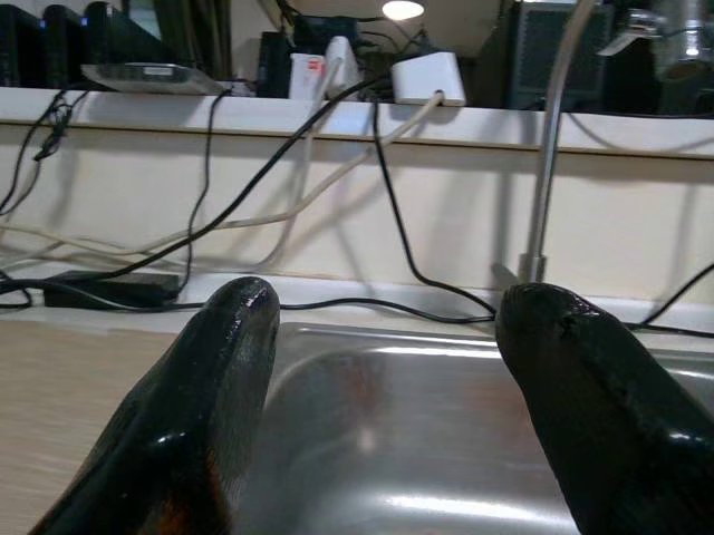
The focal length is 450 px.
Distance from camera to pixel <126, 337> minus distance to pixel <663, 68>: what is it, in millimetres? Around 157 mm, I think.
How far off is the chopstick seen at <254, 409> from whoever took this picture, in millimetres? I can't see the chopstick here.
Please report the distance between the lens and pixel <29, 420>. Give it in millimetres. Around 264 mm.
